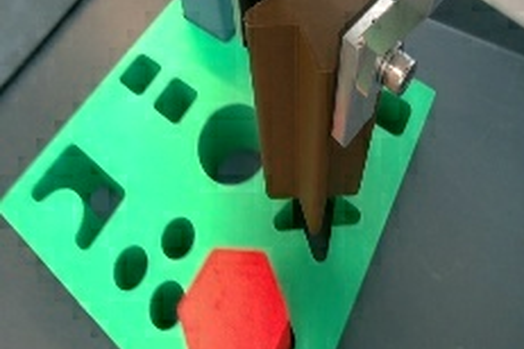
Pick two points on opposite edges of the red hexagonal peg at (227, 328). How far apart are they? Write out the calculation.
Real size: about 4.5 cm
Edge pixels: (187, 338), (286, 314)
Apparent size = sqrt((286 - 187)^2 + (338 - 314)^2) = 102 px
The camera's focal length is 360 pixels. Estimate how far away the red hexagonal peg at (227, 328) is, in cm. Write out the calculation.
Distance = focal length * real size / apparent size = 360 * 4.5 / 102 = 15.9 cm
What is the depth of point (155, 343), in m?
0.20
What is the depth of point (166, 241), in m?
0.24
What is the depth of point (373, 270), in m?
0.27
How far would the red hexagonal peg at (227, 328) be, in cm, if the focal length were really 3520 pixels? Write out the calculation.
Distance = focal length * real size / apparent size = 3520 * 4.5 / 102 = 155.3 cm
